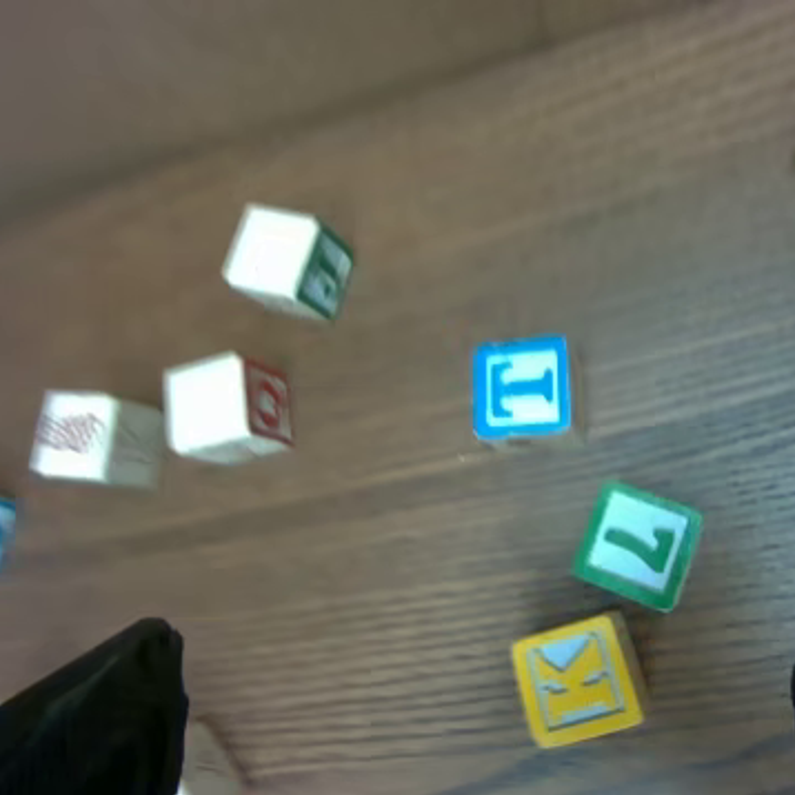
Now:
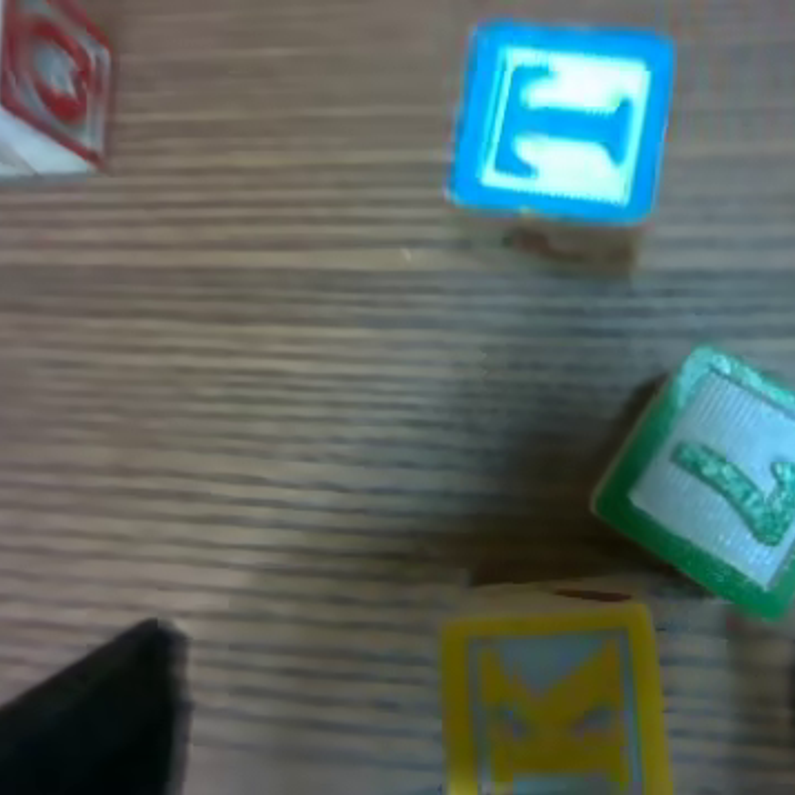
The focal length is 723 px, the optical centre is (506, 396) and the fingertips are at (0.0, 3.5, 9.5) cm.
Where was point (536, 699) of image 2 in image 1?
[564, 674]
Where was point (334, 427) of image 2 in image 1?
[441, 561]
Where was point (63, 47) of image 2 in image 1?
[267, 390]
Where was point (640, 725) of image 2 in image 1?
[615, 674]
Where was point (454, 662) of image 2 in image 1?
[521, 665]
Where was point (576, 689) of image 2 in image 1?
[581, 663]
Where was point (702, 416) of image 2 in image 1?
[618, 516]
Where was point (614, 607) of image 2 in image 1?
[591, 619]
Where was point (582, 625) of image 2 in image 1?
[578, 631]
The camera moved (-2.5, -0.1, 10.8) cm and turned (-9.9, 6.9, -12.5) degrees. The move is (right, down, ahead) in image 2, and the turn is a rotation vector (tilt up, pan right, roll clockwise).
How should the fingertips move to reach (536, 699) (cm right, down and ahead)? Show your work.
In image 1: (564, 674)
Lens distortion: small
Without the rotation = (564, 674) rotated by (9.9, -6.9, 12.5) degrees = (431, 536)
Disparity in y = 536 - 699 = -163 px
Pixels from centre = 536 - 396 = 140 px
Depth = (focal length · move down - pixels from centre · move ahead) / disparity = (723 · (-0.1) - 140 · 10.8) / (-163) = (-72.3 - 1512) / (-163) = -1584.3 / (-163) = 9.7 cm
Right of the camera = (x - centre x) · depth / focal length = (536 - 506) · 9.7 / 723 = 0.4 cm
Down from the camera = (y - centre y) · depth / focal length = (699 - 396) · 9.7 / 723 = 4.1 cm
From the fingertips = (right, down, depth) - fingertips = (0.4, 4.1, 9.7) - (0.0, 3.5, 9.5) = (0.4, 0.6, 0.2) cm
Between the fingers? yes
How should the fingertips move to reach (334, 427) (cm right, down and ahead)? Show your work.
In image 1: (441, 561)
Lens distortion: small, but the point shifts too little to triangulate reliably
Estimated depth ≈ 13.8 cm
Right of the camera = (x - centre x) · depth / focal length = (334 - 506) · 13.8 / 723 = -3.3 cm
Down from the camera = (y - centre y) · depth / focal length = (427 - 396) · 13.8 / 723 = 0.6 cm
From the fingertips = (right, down, depth) - fingertips = (-3.3, 0.6, 13.8) - (0.0, 3.5, 9.5) = (-3.3, -2.9, 4.3) cm
Between the fingers? no
